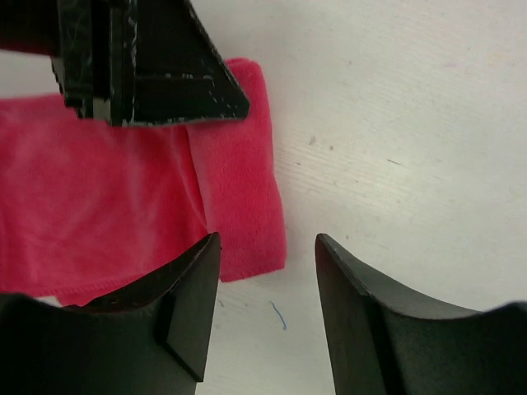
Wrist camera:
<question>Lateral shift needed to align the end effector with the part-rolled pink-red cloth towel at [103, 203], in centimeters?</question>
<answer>left: 12.0 cm</answer>
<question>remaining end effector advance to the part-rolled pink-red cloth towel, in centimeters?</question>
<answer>approx. 6.8 cm</answer>
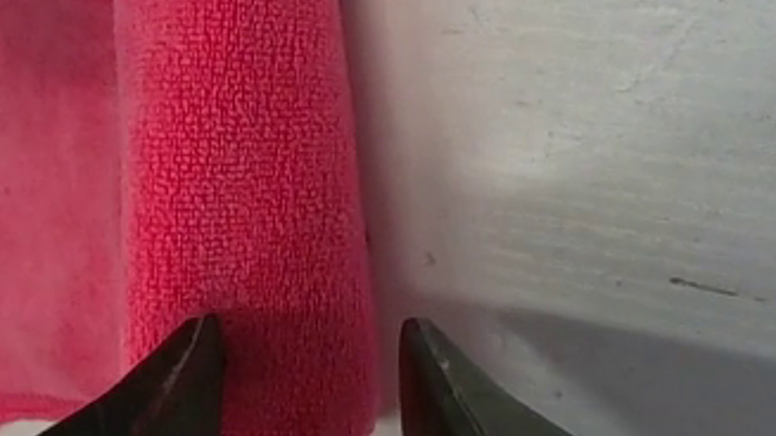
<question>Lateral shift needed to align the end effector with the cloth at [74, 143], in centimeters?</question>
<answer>left: 5.5 cm</answer>
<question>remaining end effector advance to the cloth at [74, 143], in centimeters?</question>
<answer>approx. 7.1 cm</answer>
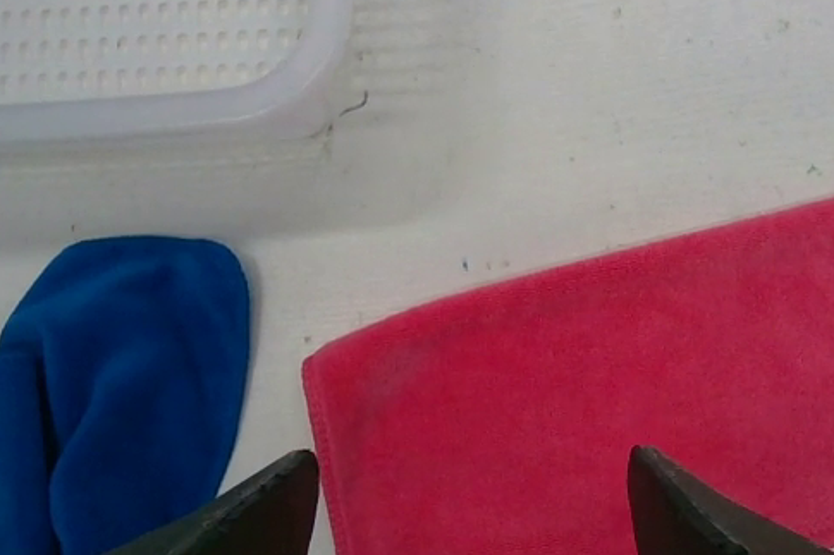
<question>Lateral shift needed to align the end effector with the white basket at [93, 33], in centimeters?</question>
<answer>left: 18.7 cm</answer>
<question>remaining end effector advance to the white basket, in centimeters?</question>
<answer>approx. 23.8 cm</answer>
